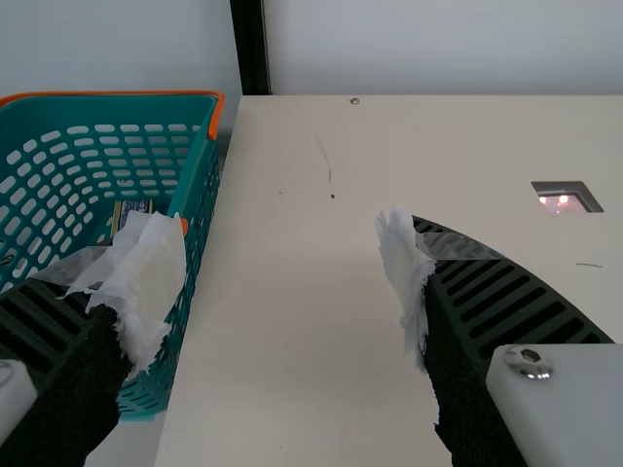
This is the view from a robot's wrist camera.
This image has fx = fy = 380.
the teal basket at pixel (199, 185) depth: 35.8 cm
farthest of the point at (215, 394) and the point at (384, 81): The point at (384, 81)
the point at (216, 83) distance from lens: 59.2 cm
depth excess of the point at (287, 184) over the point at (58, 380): 35.5 cm
